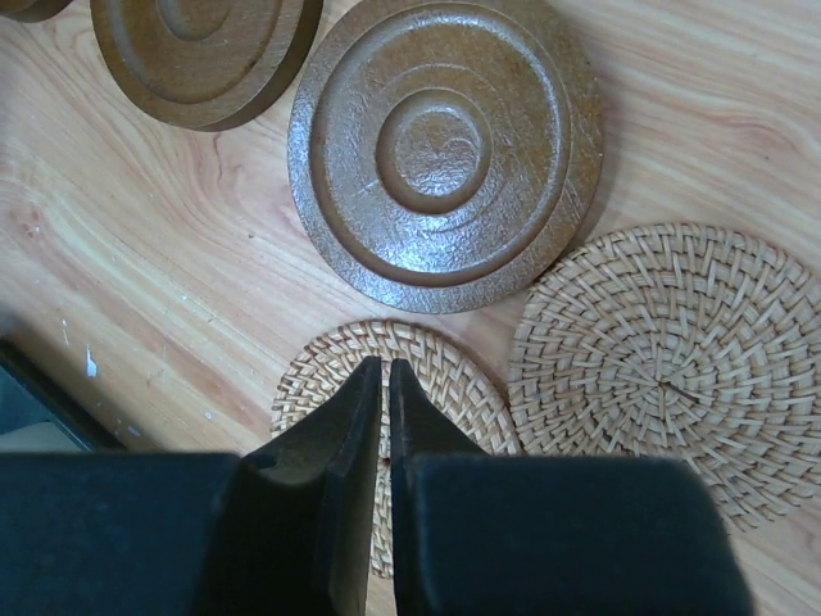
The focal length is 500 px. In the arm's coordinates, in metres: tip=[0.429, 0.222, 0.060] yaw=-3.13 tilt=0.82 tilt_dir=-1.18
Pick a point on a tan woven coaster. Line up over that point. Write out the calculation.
Tan woven coaster: pixel (454, 384)
Where the gripper would land: (427, 346)
Error right in the picture ≈ 0.011 m
Error up in the picture ≈ -0.014 m
Picture right, in the arm's axes = (cos(yaw), sin(yaw)) = (cos(-3.13), sin(-3.13)) = (-1.000, -0.012)
Picture up, in the arm's axes = (-sin(yaw), cos(yaw)) = (0.012, -1.000)
Move = error right · picture right + error up · picture up = 0.011 · (-1.000, -0.012) + (-0.014) · (0.012, -1.000) = (-0.011, 0.014) m
Goal = tip + move = (0.429, 0.222) + (-0.011, 0.014) = (0.418, 0.236) m
Distance to move = √((-0.011)² + 0.014²) = 0.018 m
Already lined up (within 0.02 m)? 0.018 < 0.02, so yes
